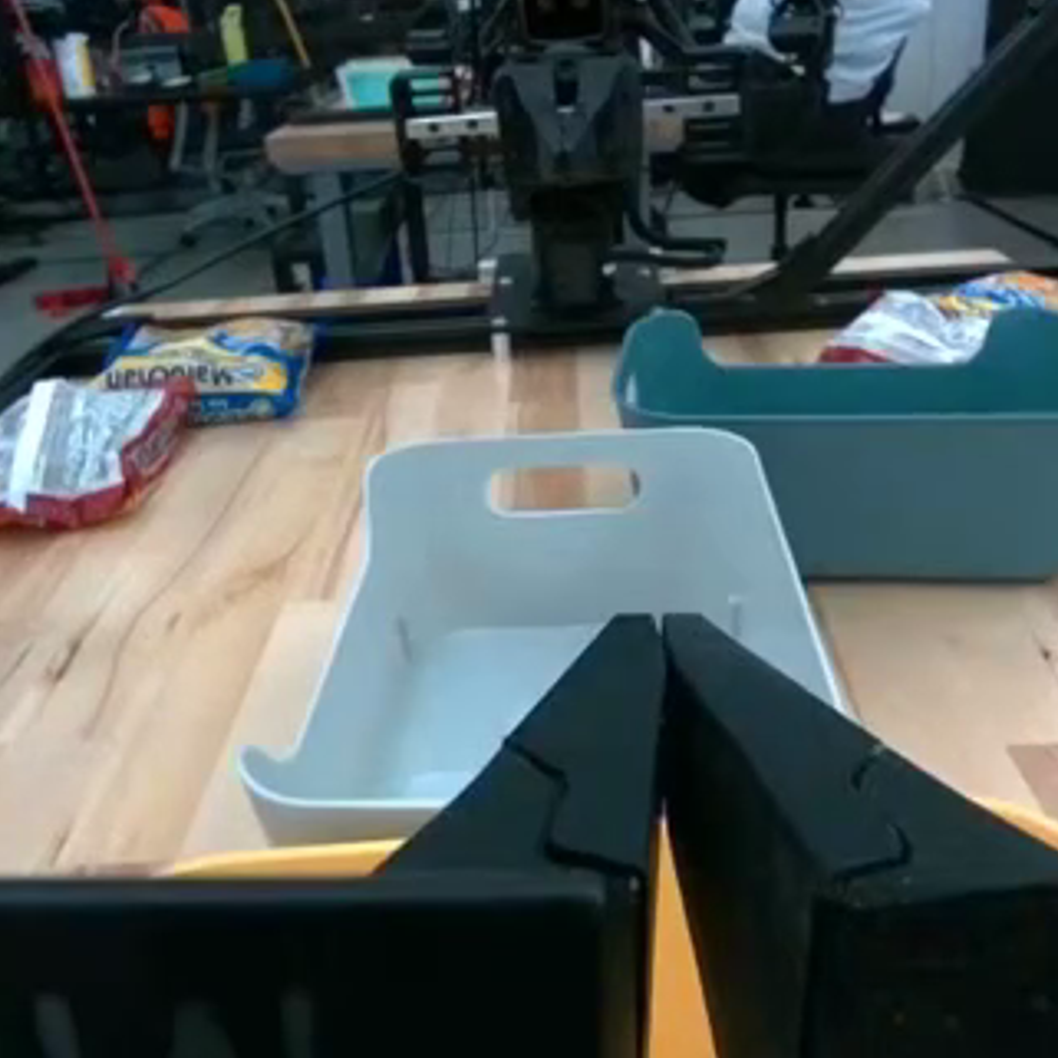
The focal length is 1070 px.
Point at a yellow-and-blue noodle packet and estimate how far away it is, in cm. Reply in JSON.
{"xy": [238, 357], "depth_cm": 66.2}
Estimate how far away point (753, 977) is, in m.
0.073
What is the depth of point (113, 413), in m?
0.582
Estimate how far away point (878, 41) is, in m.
2.159
